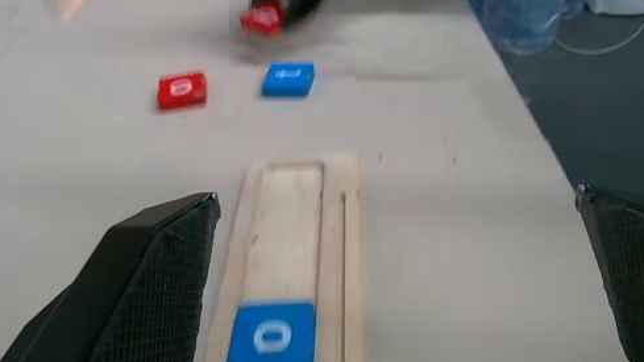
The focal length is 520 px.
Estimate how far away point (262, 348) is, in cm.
17.9
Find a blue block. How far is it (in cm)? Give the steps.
Position in the image: (271, 342)
Edges: (230, 340), (314, 338)
Size in pixels = sqrt((314 - 230)^2 + (340 - 338)^2) = 84 px
Actual size ≈ 3.0 cm
Distance = focal length * actual size / size in pixels = 520 * 3.0 / 84 = 18.6 cm
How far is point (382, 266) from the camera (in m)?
0.211
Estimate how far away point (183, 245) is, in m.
0.084
